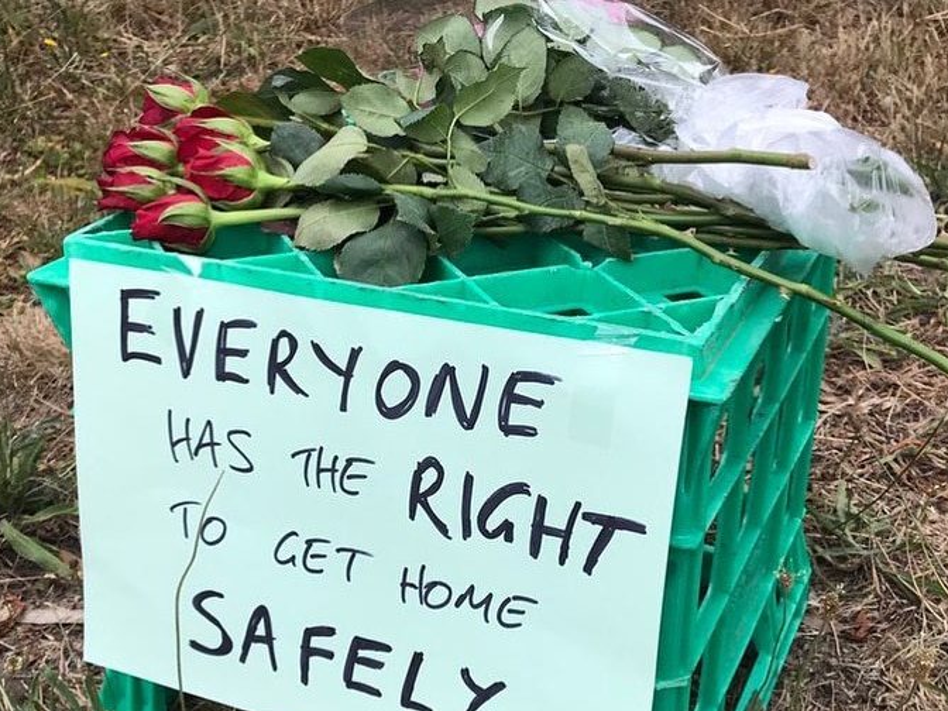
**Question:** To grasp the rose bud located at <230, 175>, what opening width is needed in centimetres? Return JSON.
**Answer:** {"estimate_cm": 3.3}

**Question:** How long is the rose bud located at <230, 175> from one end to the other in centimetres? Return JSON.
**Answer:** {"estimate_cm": 5.0}

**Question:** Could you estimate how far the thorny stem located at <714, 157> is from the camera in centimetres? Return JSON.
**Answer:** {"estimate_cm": 91.7}

